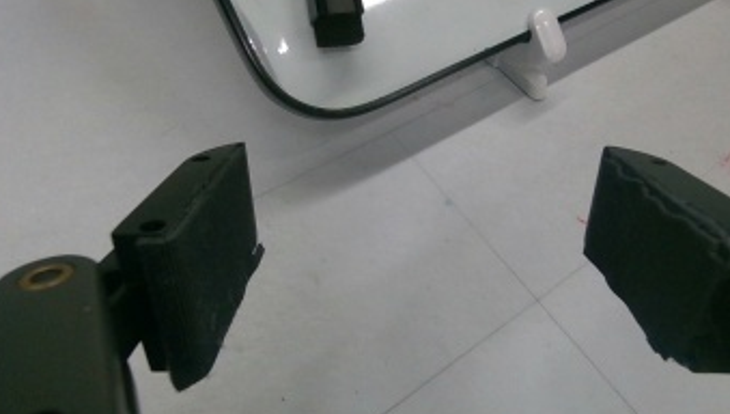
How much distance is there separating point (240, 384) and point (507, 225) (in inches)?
4.26

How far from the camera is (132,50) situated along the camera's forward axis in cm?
22.5

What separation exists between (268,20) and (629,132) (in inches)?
6.25

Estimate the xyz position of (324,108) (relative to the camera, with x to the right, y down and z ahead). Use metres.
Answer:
(-0.014, -0.033, 0.160)

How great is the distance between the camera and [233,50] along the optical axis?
0.741 ft

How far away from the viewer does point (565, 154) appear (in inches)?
7.63

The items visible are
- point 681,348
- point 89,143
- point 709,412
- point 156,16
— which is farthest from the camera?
point 156,16

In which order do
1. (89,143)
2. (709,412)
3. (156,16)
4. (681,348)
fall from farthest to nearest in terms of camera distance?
(156,16)
(89,143)
(709,412)
(681,348)

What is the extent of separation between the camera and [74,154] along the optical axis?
0.191 metres

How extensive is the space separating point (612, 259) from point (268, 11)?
12.4 centimetres

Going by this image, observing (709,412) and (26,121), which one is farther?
(26,121)

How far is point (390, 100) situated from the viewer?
0.169 m

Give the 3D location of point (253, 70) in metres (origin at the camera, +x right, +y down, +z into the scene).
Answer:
(-0.036, -0.044, 0.152)

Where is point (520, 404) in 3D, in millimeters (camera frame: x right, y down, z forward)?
(48, 61, 140)

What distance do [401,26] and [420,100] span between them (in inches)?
1.81

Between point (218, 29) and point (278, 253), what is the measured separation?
13.0cm

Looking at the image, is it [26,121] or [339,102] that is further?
[26,121]

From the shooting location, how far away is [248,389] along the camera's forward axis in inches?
5.58

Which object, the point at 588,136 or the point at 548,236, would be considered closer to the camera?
the point at 548,236

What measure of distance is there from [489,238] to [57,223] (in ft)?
0.517

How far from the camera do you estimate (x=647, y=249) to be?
0.082 metres

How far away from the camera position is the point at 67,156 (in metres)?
0.191

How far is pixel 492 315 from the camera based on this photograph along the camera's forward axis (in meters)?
0.155
